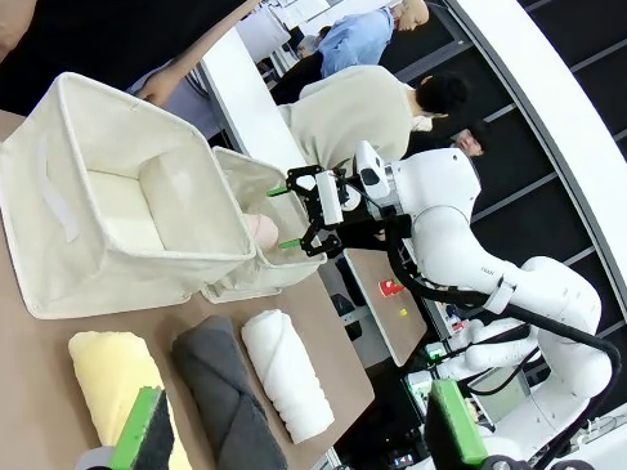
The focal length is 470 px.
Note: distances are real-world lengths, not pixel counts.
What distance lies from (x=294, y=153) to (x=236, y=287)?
41.48 inches

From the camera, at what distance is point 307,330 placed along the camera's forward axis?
97.1cm

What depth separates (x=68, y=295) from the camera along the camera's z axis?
1.291ft

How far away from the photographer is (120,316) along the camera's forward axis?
0.51 metres

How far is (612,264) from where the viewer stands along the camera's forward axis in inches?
145.77

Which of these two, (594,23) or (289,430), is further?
(594,23)

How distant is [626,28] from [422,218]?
431.0 cm

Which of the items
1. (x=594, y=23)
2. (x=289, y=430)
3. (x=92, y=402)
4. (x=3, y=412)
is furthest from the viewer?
(x=594, y=23)

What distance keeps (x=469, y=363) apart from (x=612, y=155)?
9.441 ft

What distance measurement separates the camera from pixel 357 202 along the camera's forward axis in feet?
2.30

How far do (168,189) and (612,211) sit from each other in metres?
4.14

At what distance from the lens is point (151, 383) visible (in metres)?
0.41

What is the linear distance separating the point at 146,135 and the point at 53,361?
32.2 centimetres

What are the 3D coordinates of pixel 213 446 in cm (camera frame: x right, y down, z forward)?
(-11.9, 25.2, 51.2)

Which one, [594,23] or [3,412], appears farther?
[594,23]

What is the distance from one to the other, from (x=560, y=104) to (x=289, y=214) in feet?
12.40

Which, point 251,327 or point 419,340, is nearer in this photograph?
point 251,327

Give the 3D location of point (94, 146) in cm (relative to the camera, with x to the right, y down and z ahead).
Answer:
(-27.3, -11.5, 53.8)

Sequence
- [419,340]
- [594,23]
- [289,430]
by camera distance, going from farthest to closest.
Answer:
[594,23] → [419,340] → [289,430]

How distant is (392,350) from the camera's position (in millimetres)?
1990

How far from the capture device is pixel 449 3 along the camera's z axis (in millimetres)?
4113

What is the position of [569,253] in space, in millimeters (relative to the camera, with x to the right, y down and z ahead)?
(2443, 138, 4005)

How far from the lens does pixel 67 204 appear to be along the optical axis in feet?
1.27
